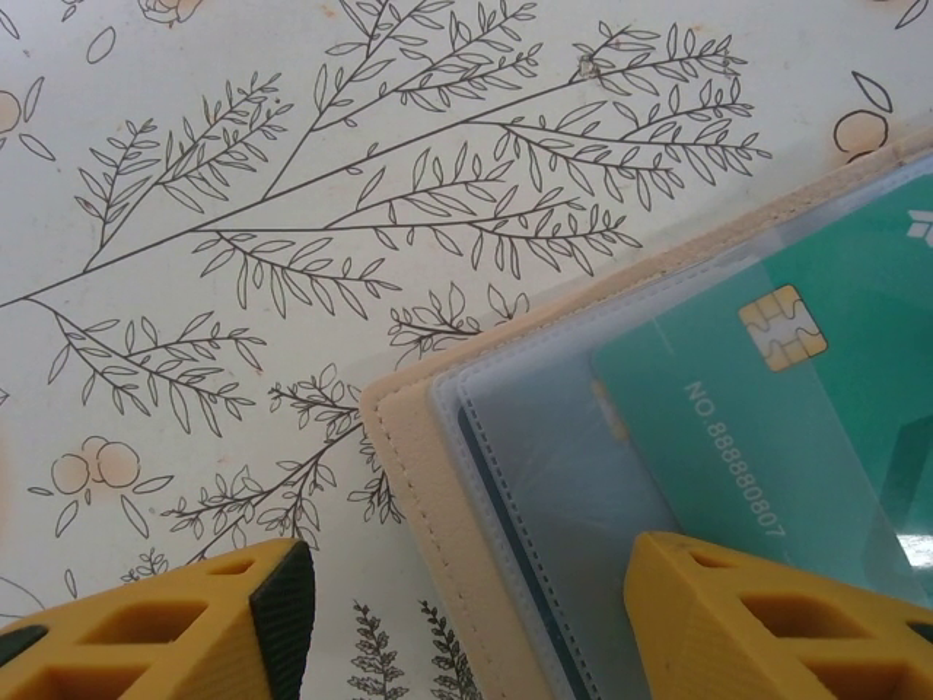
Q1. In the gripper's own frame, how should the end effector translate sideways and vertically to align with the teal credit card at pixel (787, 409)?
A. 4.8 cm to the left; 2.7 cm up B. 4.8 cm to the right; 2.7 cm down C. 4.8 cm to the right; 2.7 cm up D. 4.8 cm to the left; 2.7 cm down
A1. C.

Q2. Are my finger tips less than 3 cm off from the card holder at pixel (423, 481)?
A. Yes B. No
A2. A.

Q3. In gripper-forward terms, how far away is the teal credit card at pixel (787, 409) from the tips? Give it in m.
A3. 0.005 m

